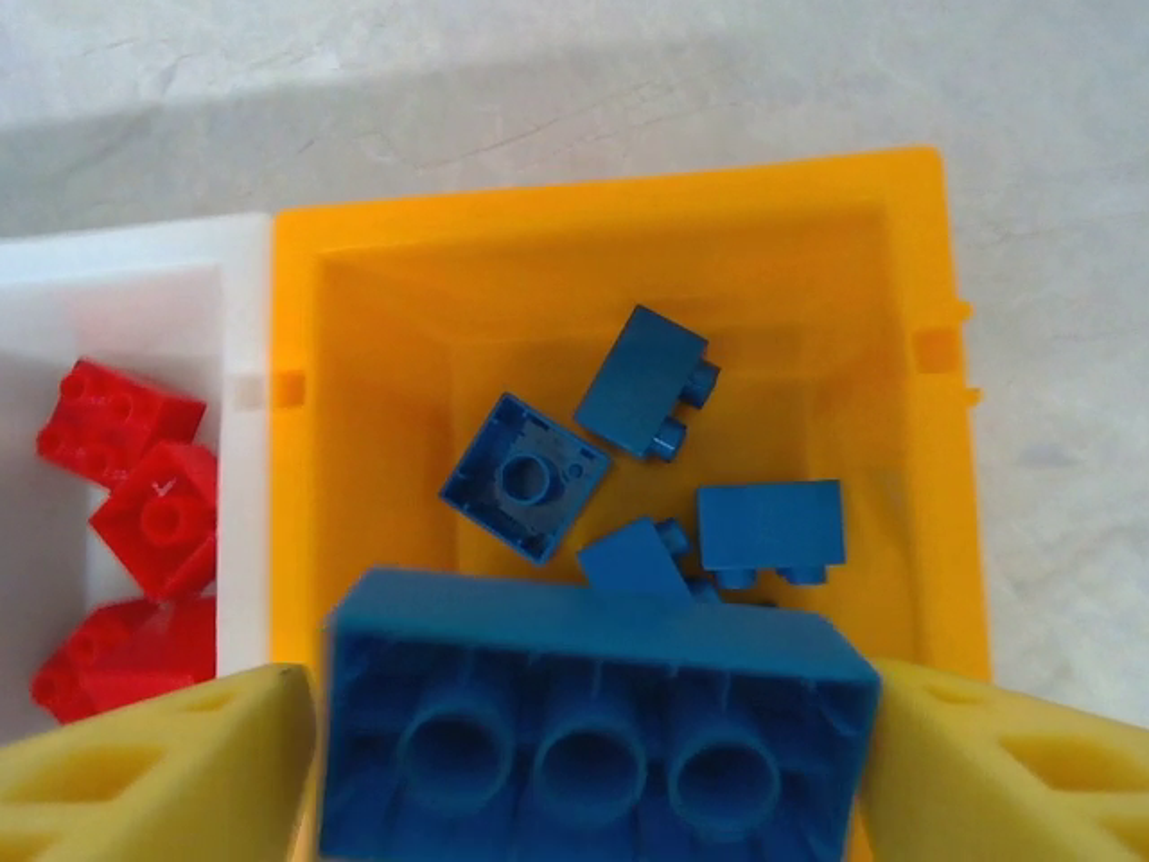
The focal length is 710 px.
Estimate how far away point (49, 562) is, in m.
0.206
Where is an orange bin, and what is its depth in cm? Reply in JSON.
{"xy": [424, 306], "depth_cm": 15.9}
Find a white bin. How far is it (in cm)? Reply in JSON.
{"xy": [166, 304], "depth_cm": 15.8}
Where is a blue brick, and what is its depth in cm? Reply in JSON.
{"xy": [528, 474], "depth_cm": 17.7}
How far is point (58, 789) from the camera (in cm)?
6.6
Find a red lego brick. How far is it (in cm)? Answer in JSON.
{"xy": [114, 413], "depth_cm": 19.8}
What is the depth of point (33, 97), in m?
0.238
